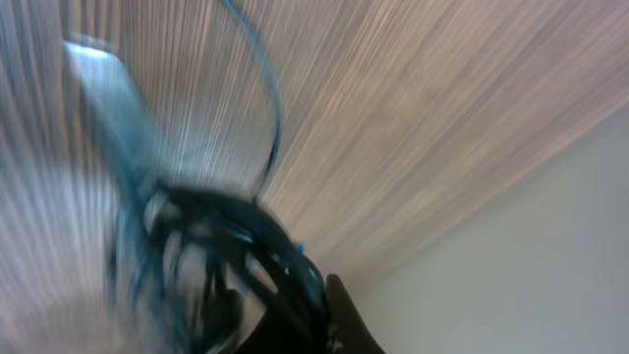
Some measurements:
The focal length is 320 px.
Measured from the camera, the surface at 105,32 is 15.1 cm away.
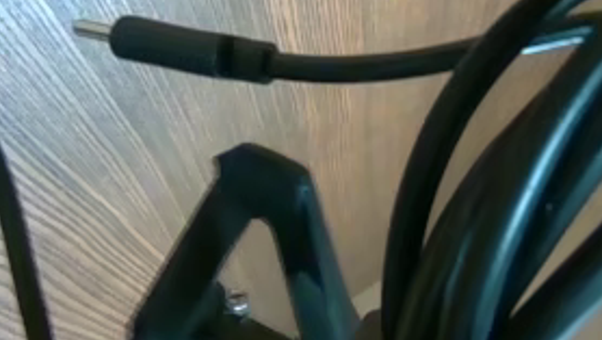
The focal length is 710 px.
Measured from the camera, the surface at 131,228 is 44.8 cm away.
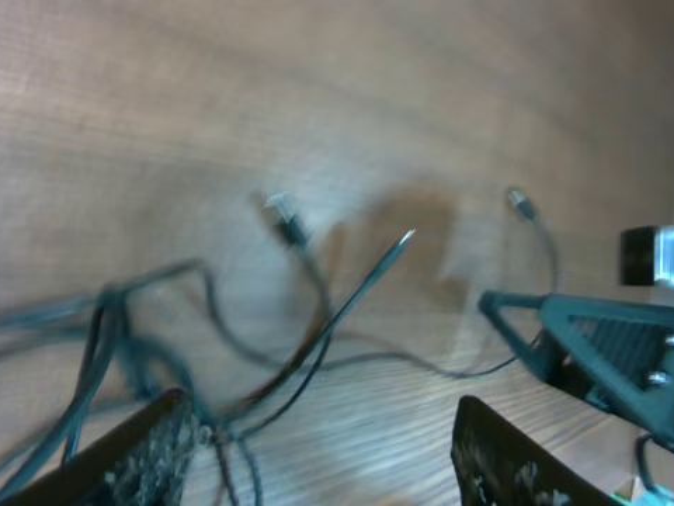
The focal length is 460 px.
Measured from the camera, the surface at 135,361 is 20.9 cm away.
